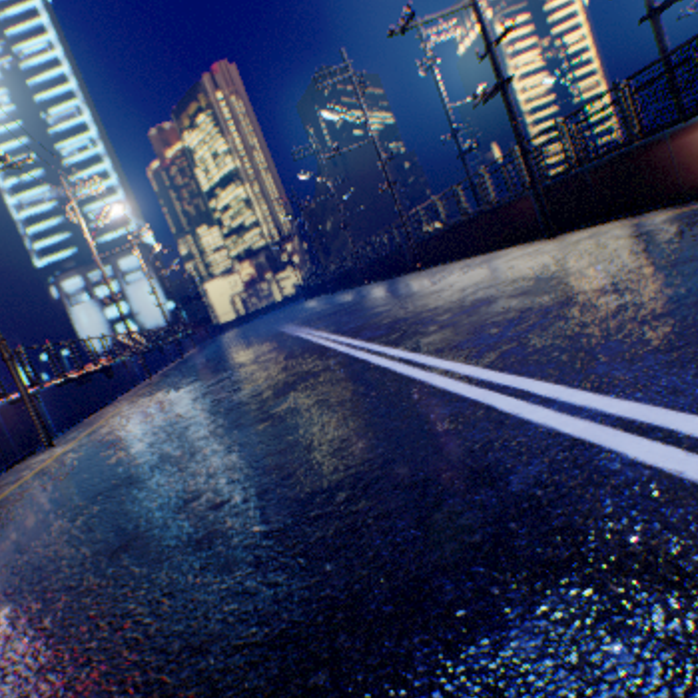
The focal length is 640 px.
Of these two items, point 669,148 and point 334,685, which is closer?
point 334,685

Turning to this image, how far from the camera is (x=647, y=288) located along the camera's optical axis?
601 cm

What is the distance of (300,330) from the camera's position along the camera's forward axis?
2133cm

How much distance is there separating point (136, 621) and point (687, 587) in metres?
2.27

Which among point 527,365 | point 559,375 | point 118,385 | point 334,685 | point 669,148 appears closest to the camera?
point 334,685

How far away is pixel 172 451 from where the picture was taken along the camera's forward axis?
711cm

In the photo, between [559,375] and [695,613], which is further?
[559,375]

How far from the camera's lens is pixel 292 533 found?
321 cm

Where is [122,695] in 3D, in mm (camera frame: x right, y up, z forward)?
(-837, -1285, 2220)

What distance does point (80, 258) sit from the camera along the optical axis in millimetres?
77048

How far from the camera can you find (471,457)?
335cm

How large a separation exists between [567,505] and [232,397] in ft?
26.2

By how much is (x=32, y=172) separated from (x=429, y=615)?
85.8 m

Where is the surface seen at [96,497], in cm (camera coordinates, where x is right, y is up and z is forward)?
(-253, -151, 614)

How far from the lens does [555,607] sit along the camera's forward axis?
1862 mm

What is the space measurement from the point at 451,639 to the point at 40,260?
84341mm

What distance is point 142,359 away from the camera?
29.4m

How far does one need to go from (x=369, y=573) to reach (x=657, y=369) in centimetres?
213

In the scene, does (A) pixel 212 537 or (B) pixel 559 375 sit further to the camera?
(B) pixel 559 375

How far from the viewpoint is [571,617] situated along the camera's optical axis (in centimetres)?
179

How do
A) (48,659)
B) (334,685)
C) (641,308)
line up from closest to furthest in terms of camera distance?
1. (334,685)
2. (48,659)
3. (641,308)

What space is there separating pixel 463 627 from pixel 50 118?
3420 inches

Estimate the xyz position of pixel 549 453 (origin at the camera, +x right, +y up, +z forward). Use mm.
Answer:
(929, -504, 3025)
